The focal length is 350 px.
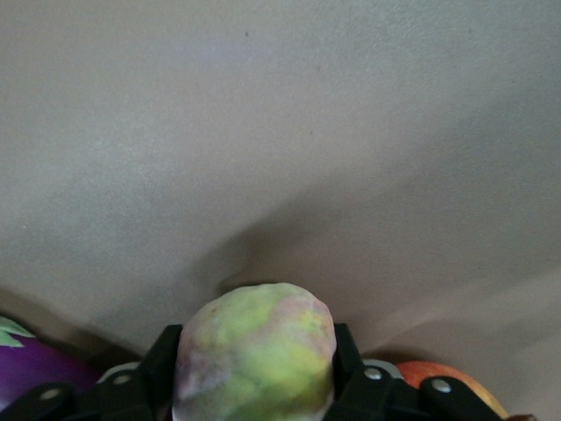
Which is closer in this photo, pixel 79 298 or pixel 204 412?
pixel 204 412

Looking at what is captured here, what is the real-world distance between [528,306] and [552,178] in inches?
2.53

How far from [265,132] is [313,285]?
0.08 metres

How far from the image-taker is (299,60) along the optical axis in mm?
144

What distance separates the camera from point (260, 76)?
14.6cm

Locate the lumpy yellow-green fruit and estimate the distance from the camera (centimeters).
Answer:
(255, 354), 11.5 centimeters

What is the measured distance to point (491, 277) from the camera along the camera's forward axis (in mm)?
167

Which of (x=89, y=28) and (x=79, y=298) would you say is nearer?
(x=89, y=28)

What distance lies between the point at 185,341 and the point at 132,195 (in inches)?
2.86

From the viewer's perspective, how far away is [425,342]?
0.18m

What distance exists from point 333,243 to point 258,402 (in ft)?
0.26

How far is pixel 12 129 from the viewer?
0.15 metres

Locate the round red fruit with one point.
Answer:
(421, 370)

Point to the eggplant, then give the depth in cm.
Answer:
[21,371], 16.2 cm

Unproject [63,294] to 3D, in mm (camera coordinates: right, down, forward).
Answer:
(-111, 43, 177)

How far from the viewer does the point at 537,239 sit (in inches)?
6.36

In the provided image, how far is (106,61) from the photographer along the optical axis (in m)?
0.15

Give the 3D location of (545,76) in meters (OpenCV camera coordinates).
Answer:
(0.109, -0.055, 0.143)

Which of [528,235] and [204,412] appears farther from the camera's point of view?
[528,235]

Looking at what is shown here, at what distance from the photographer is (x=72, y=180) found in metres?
0.16
